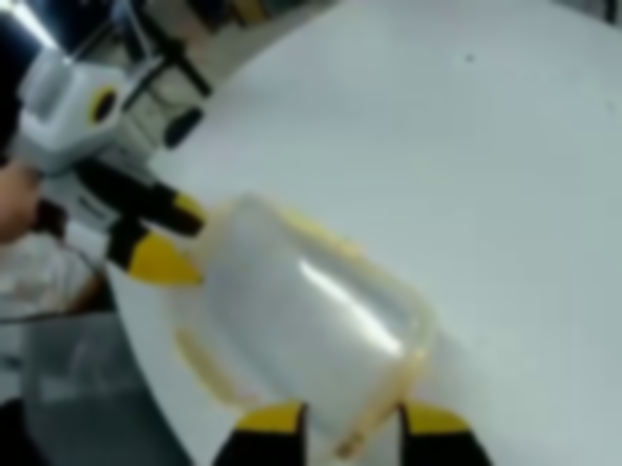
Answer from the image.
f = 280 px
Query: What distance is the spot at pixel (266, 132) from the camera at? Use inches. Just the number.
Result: 14.9
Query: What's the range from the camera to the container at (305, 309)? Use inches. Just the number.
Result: 9.0
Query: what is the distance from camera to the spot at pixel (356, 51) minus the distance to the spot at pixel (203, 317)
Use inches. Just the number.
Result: 5.6
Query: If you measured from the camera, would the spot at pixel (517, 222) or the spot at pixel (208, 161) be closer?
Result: spot at pixel (517, 222)
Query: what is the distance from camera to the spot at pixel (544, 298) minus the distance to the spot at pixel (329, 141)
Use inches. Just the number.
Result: -6.4
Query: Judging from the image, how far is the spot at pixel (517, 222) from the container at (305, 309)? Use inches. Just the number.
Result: 7.5
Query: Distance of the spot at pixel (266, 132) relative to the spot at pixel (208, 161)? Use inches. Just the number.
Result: 4.0
